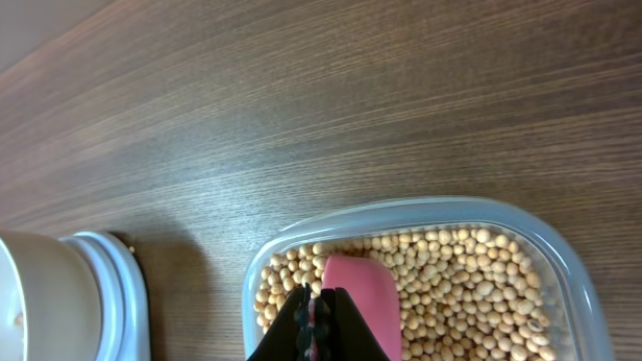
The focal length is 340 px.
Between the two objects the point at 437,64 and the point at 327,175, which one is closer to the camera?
the point at 437,64

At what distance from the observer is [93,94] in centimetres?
38.8

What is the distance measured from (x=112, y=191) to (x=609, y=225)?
0.42 m

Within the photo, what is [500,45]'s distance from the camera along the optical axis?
208 mm

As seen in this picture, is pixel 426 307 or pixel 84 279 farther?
pixel 84 279

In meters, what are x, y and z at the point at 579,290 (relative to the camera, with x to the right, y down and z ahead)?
(0.097, 0.041, 0.125)

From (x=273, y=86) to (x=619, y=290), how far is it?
25.9 cm

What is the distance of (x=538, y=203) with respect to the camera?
0.632 ft

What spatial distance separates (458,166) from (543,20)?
9.9 centimetres

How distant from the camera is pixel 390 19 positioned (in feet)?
0.79

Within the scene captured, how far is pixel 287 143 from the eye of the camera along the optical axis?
0.883 ft

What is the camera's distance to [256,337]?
18.3 centimetres

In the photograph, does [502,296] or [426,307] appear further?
[426,307]

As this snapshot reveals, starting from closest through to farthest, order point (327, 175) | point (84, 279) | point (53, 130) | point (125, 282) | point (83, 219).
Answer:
1. point (327, 175)
2. point (84, 279)
3. point (125, 282)
4. point (83, 219)
5. point (53, 130)

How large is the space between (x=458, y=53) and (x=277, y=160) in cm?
15.0

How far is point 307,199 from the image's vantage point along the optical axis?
10.11 inches

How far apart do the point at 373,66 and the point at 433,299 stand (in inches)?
6.34

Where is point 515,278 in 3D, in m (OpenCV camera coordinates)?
(0.096, 0.048, 0.166)

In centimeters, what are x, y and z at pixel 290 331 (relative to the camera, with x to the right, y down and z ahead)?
(-0.6, 3.0, 6.7)

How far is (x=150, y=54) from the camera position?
35.0 cm

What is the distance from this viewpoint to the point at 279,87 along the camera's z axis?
277 millimetres

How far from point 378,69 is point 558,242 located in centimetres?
16.1

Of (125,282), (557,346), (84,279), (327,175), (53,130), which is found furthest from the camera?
(53,130)
